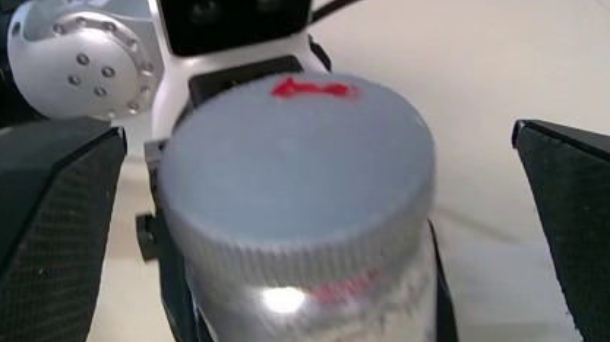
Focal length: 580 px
From where the picture was taken, the lid @ (294, 180) is about 9.7 centimetres away.
The true width of the lid @ (294, 180) is 4.9 centimetres.
